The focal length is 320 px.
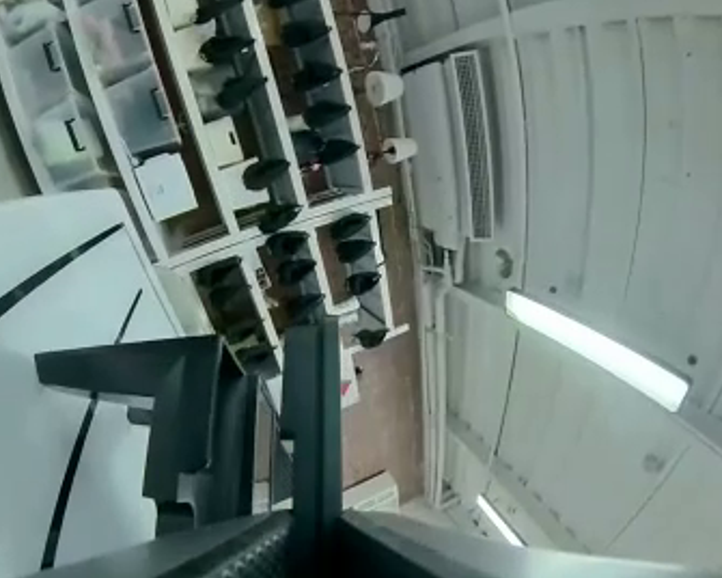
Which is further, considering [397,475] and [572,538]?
[397,475]

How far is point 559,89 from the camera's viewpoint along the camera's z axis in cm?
182.1

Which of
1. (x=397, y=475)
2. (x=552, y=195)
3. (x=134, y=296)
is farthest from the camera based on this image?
(x=397, y=475)

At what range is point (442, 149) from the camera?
98.22 inches

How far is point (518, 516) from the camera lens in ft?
10.07

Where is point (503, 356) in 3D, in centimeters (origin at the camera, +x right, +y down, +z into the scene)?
(140.8, 63.0, 307.9)

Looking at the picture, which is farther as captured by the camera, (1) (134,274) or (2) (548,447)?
(2) (548,447)

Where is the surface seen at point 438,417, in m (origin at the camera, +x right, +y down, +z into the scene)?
(0.972, 1.522, 3.730)

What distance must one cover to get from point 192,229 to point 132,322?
7.391ft

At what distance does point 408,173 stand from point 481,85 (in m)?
0.99

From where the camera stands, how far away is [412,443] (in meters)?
4.35

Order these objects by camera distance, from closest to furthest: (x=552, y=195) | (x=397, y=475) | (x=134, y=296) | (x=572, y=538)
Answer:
(x=134, y=296) < (x=552, y=195) < (x=572, y=538) < (x=397, y=475)

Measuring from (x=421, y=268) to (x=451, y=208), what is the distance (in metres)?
0.75

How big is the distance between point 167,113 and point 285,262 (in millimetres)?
1104

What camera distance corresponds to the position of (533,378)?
2.76 metres

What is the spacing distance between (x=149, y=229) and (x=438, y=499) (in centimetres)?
513.9

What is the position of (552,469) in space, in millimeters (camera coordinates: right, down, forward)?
(1916, 1646, 2672)

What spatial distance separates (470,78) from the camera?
208.7 cm

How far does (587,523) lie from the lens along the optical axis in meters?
2.28

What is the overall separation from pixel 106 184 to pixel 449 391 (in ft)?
13.83

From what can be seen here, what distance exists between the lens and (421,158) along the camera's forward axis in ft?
9.03

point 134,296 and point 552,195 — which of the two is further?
point 552,195

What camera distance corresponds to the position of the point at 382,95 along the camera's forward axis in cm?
205.1
